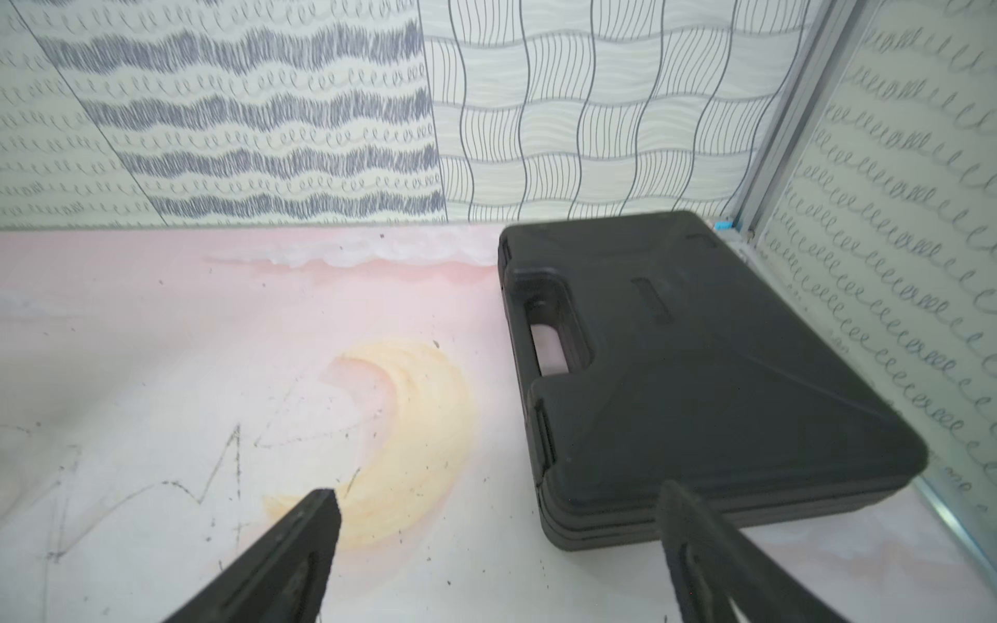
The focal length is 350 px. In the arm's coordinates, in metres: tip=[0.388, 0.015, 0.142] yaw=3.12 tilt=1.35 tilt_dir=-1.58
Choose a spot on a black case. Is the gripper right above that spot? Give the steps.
Black case: at (704, 392)
Going straight down, the gripper lands at: (502, 621)
Gap right in the image ≈ 0.110 m
Gap up in the image ≈ 0.077 m
Image right, in the arm's axes = (cos(yaw), sin(yaw)) = (cos(3.12), sin(3.12)) = (-1.000, 0.022)
Image up, in the arm's axes = (-sin(yaw), cos(yaw)) = (-0.022, -1.000)
Move = gap right · image right + gap up · image up = 0.110 · (-1.000, 0.022) + 0.077 · (-0.022, -1.000) = (-0.112, -0.075) m
Target = tip + move = (0.388, 0.015) + (-0.112, -0.075) = (0.276, -0.060) m
Distance to move = √((-0.112)² + (-0.075)²) = 0.135 m
Lined up (within 0.02 m)? 0.135 ≥ 0.02, so no
